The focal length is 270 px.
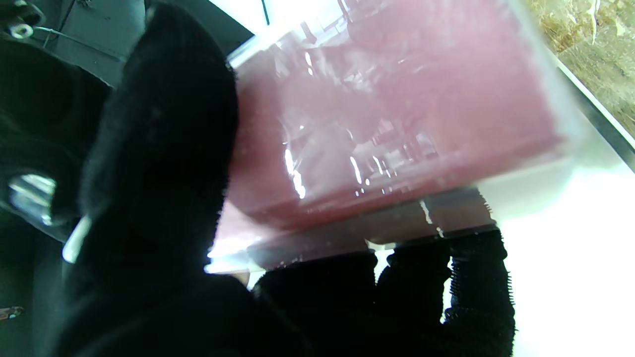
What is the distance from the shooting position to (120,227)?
5.6 cm

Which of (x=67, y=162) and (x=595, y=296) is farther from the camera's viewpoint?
(x=595, y=296)

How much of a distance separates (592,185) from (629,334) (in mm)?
219

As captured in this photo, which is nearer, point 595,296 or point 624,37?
point 624,37

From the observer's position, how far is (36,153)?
12.9 cm

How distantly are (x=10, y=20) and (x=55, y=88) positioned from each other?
4.0 centimetres

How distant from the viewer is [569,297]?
0.417 metres

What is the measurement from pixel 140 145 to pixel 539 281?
58.2cm

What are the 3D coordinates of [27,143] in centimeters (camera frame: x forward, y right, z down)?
(12.7, -14.1, -1.9)

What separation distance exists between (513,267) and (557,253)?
2.68 inches

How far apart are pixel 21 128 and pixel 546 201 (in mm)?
634

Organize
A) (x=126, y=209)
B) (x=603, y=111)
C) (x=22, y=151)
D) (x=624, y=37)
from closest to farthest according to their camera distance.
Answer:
(x=126, y=209) → (x=22, y=151) → (x=624, y=37) → (x=603, y=111)

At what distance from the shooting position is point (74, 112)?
0.141 metres

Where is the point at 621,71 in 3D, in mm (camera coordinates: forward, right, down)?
(296, 339, -125)

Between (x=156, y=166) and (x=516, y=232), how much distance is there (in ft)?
1.899

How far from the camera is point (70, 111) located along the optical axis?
5.50 inches

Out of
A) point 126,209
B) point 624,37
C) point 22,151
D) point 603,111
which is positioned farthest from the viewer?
point 603,111

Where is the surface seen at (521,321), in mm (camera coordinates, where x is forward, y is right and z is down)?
(445, 332, 230)

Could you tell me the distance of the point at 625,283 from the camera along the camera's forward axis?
383mm

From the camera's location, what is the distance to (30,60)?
0.429 feet

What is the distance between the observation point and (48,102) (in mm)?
132

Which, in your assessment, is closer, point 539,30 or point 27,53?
point 27,53

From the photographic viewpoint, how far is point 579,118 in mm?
459
